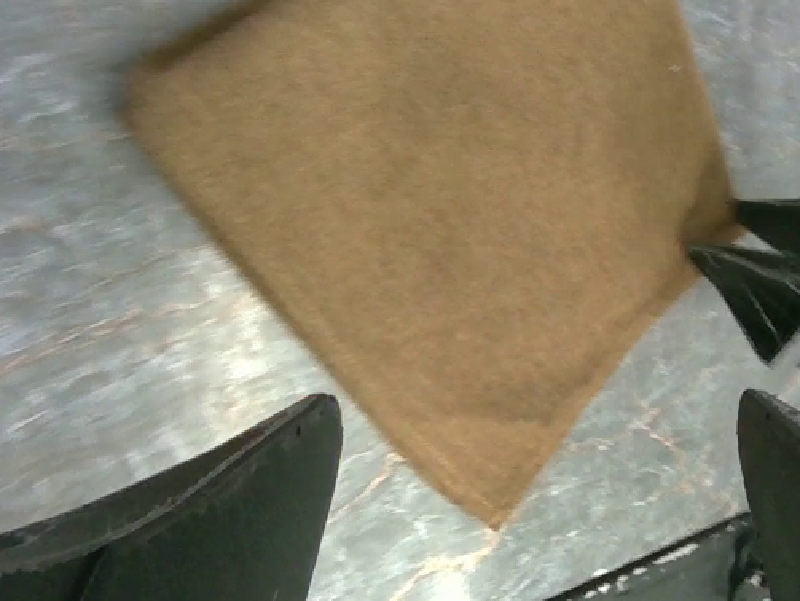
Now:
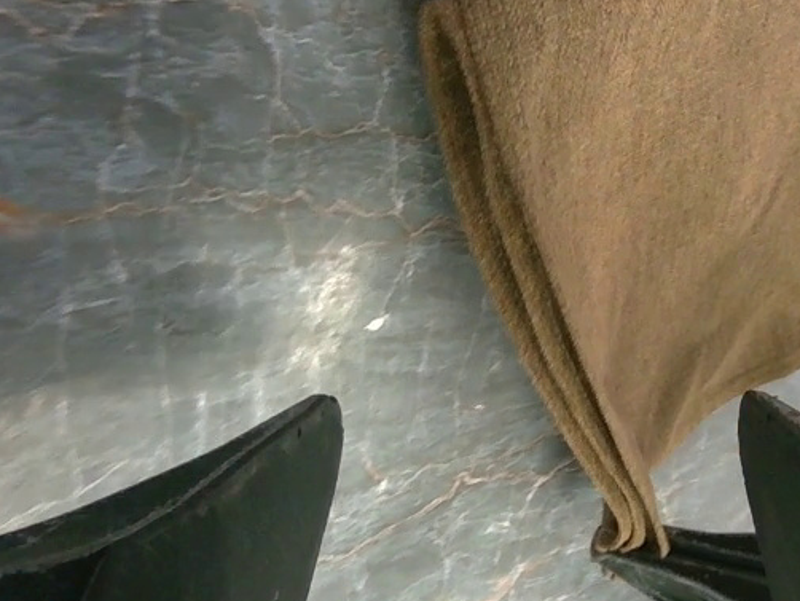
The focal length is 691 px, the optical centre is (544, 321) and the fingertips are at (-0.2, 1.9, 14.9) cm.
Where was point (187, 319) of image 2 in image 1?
[96, 410]
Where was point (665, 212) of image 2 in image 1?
[454, 191]
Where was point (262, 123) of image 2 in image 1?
[83, 281]
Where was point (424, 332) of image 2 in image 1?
[287, 365]
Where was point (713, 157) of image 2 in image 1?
[481, 132]
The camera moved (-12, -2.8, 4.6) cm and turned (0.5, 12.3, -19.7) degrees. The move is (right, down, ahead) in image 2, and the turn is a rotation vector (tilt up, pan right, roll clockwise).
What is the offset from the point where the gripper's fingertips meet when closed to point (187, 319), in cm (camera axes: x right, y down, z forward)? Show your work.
Match in image 1: (96, 410)
Lens distortion: small
Without the rotation = (96, 410) rotated by (-0.5, -12.3, 19.7) degrees = (-157, 219)
Parallax in x = -157 − 187 = -344 px
Pixels from centre = -157 − 544 = -701 px
Depth = (focal length × move right − pixels from centre × move ahead) / parallax = (691 × (-12) − (-701) × 4.6) / (-344) = (-8292 − (-3224.6)) / (-344) = -5067.4 / (-344) = 14.7 cm
Right of the camera = (x − centre x) × depth / focal length = (187 − 544) × 14.7 / 691 = -7.6 cm
Down from the camera = (y − centre y) × depth / focal length = (319 − 321) × 14.7 / 691 = 0.0 cm
Offset = (right, down, depth) − fingertips = (-7.6, 0.0, 14.7) − (-0.2, 1.9, 14.9) = (-7.4, -1.9, -0.2) cm
Is that point where the fingertips would close? no
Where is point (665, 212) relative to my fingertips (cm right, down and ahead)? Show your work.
Match in image 1: (454, 191)
Lens distortion: small
Without the rotation = (454, 191) rotated by (-0.5, -12.3, 19.7) degrees = (351, 142)
Parallax in x = 351 − 665 = -314 px
Pixels from centre = 351 − 544 = -193 px
Depth = (focal length × move right − pixels from centre × move ahead) / parallax = (691 × (-12) − (-193) × 4.6) / (-314) = (-8292 − (-887.8)) / (-314) = -7404.2 / (-314) = 23.6 cm
Right of the camera = (x − centre x) × depth / focal length = (665 − 544) × 23.6 / 691 = 4.1 cm
Down from the camera = (y − centre y) × depth / focal length = (212 − 321) × 23.6 / 691 = -3.7 cm
Offset = (right, down, depth) − fingertips = (4.1, -3.7, 23.6) − (-0.2, 1.9, 14.9) = (4.3, -5.6, 8.7) cm
Is that point where the fingertips would close? no
